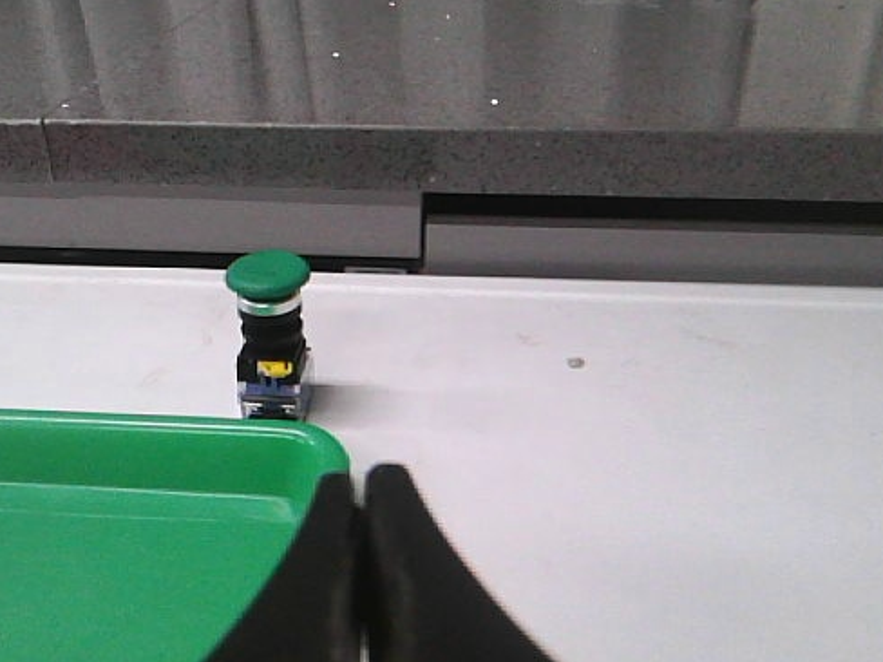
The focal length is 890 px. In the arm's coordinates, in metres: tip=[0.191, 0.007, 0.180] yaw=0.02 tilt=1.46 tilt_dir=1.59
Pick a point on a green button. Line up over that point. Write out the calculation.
Green button: at (265, 277)
Going straight down, the gripper lands: below the picture
Offset right in the picture ≈ -0.047 m
Offset up in the picture ≈ 0.262 m
Picture right, in the arm's axes = (cos(yaw), sin(yaw)) = (cos(0.02), sin(0.02)) = (1.000, 0.020)
Picture up, in the arm's axes = (-sin(yaw), cos(yaw)) = (-0.020, 1.000)
Move = offset right × picture right + offset up × picture up = -0.047 × (1.000, 0.020) + 0.262 × (-0.020, 1.000) = (-0.052, 0.261) m
Goal = tip + move = (0.191, 0.007) + (-0.052, 0.261) = (0.139, 0.268) m
Distance to move = √((-0.052)² + 0.261²) = 0.266 m
Lined up before moving (within 0.02 m)? 0.266 ≥ 0.02, so no
